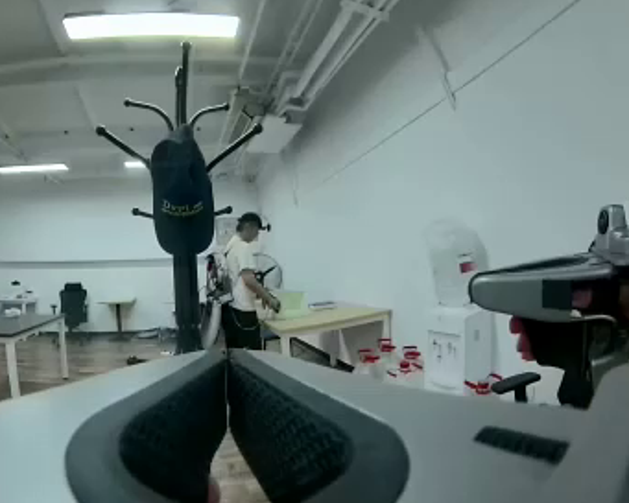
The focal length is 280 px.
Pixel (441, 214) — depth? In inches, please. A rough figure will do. 85 in
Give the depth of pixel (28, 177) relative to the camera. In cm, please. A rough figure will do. 368 cm
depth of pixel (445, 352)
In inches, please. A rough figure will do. 71 in
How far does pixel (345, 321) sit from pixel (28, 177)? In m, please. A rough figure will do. 6.54 m
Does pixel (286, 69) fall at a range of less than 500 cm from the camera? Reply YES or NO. YES
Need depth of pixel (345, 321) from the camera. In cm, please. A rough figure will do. 257 cm
